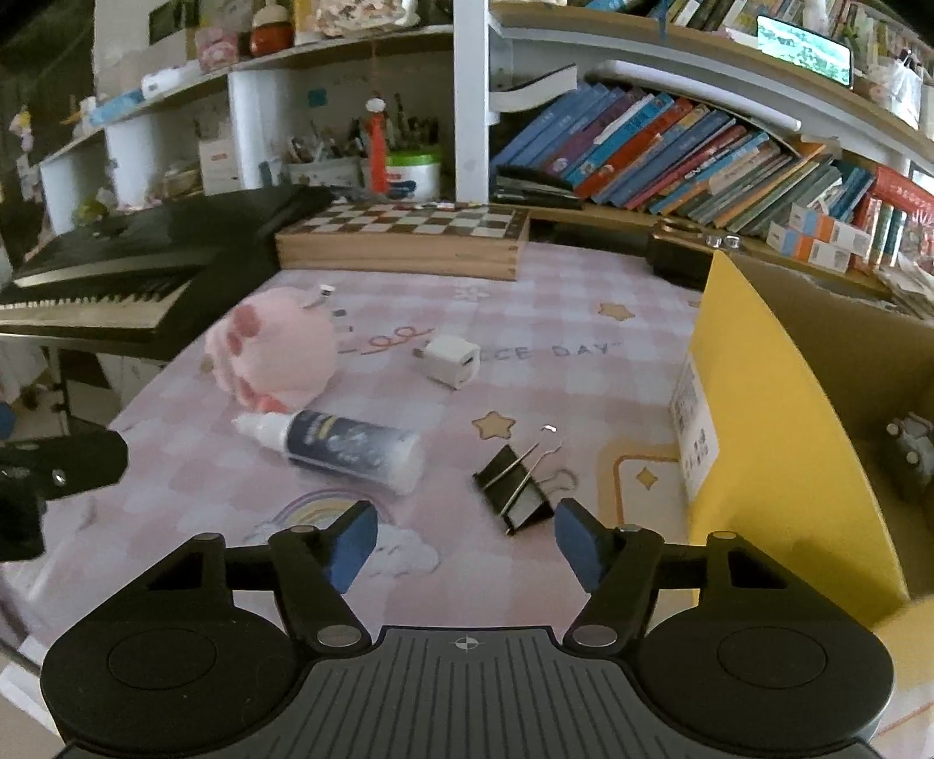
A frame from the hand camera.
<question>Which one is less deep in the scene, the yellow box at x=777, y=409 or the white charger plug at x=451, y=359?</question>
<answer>yellow box</answer>
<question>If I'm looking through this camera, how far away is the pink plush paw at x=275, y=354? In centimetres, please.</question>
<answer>24.2</answer>
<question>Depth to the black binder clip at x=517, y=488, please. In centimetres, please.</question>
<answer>21.0</answer>
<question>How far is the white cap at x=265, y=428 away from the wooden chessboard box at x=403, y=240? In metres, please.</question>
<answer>0.277</answer>
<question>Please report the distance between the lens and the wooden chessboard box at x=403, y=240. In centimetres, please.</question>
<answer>43.2</answer>
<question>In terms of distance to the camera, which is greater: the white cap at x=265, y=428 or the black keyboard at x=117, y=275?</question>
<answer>black keyboard</answer>
